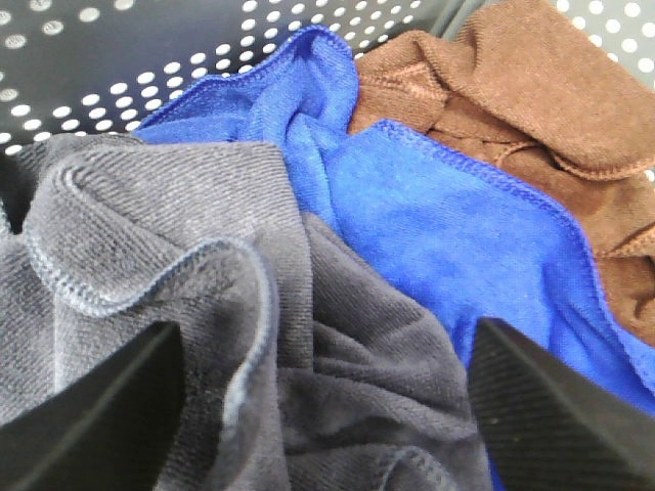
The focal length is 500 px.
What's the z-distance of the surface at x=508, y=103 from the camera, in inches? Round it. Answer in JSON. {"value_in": 8}
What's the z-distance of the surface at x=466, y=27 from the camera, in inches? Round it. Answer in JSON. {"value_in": 9}
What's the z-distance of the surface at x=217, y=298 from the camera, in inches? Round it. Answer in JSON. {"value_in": 6}
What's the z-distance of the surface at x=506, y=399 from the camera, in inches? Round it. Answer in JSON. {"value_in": 4}
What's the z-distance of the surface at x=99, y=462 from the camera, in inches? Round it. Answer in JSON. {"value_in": 3}
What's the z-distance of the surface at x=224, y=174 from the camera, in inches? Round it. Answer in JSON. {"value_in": 6}
